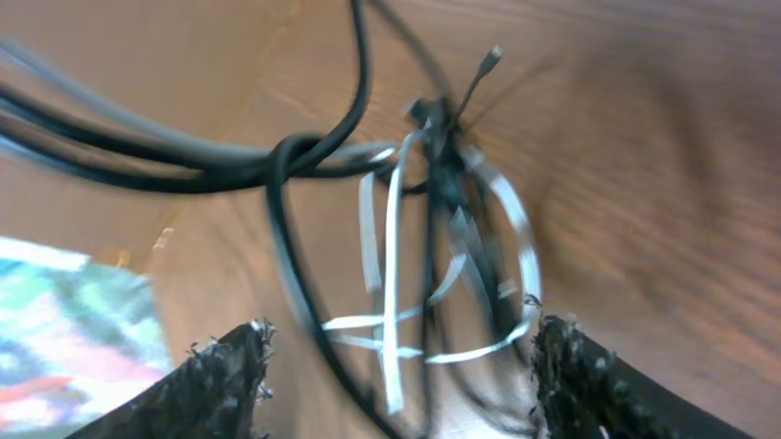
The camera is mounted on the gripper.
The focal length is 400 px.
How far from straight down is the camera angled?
~44 deg
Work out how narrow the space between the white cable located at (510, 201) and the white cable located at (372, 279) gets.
~118 millimeters
